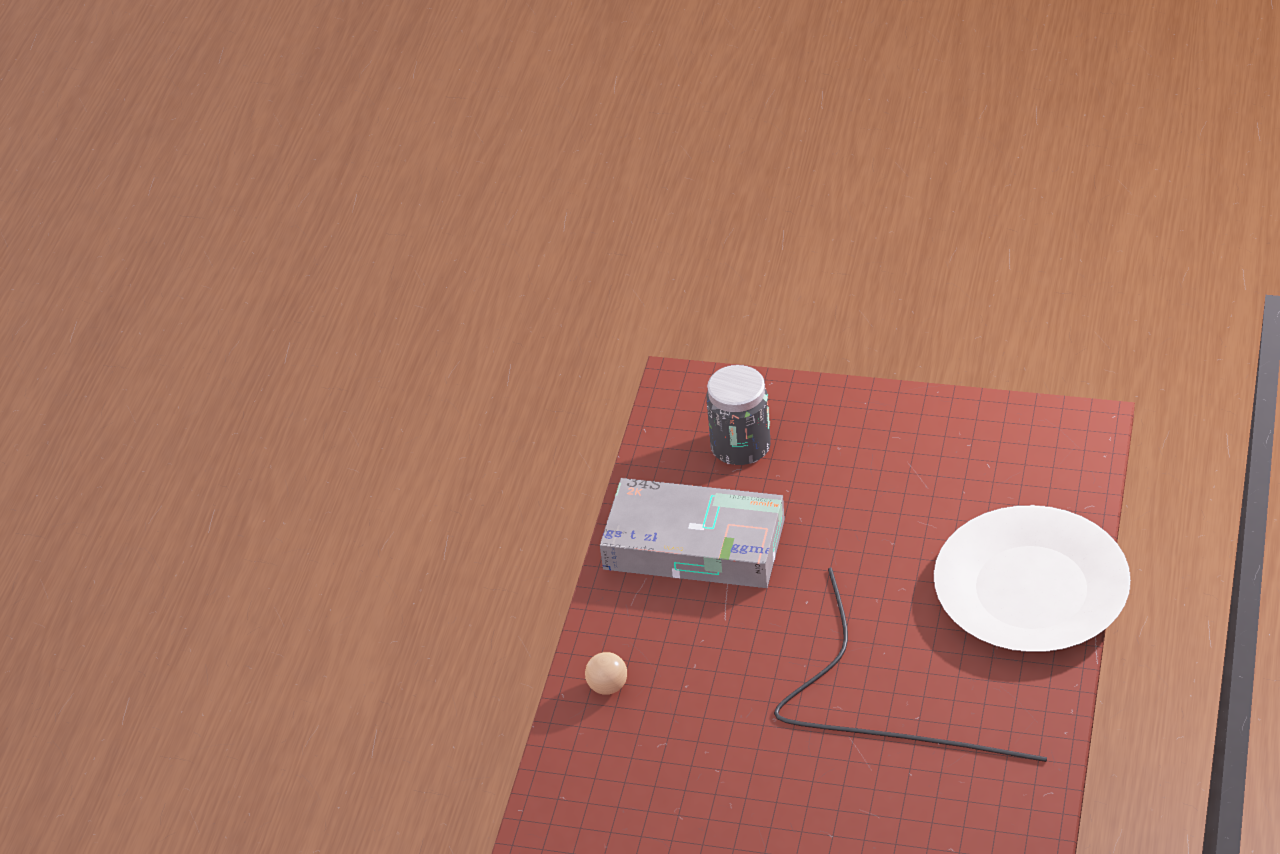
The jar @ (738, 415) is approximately 0.06 m in width.
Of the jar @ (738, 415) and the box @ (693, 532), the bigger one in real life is the box.
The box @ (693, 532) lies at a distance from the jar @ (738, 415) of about 0.15 m.
